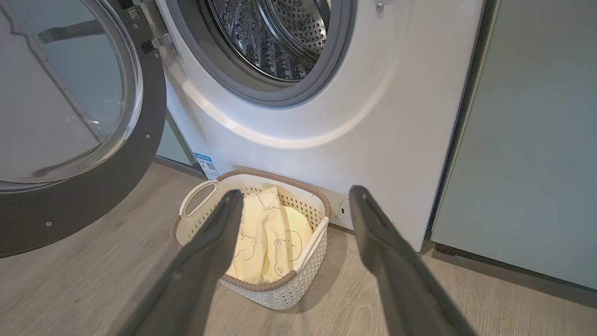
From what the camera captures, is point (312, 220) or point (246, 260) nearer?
point (246, 260)

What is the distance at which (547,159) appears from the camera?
0.931ft

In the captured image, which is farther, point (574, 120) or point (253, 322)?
point (253, 322)

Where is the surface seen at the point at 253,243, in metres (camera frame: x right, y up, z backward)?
(-0.084, -0.140, -0.482)

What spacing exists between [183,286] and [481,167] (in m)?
0.375

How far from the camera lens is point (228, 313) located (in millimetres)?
514

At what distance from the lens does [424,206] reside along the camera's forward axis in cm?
42.4

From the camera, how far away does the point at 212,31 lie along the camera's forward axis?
0.486 meters

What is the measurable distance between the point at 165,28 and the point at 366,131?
0.410 m

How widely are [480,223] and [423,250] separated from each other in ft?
0.535

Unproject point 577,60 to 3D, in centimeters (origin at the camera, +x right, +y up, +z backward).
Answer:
(24.7, 9.5, -21.5)

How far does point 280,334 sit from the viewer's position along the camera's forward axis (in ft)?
1.542

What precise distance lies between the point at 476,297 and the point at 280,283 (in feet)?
1.188

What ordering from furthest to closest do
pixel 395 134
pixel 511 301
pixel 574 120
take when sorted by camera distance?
pixel 511 301, pixel 395 134, pixel 574 120

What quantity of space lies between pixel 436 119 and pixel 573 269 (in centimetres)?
31.9

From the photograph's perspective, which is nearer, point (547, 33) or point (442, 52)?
point (547, 33)

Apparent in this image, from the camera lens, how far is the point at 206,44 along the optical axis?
1.554ft

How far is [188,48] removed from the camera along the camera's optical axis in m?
0.474

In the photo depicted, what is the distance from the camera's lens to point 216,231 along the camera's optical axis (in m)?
0.081

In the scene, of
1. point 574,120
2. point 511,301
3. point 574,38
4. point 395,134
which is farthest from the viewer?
point 511,301

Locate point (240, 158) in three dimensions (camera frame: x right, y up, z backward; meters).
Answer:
(-0.134, 0.022, -0.601)

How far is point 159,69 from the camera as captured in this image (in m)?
0.488

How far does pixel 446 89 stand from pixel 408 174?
0.146 m
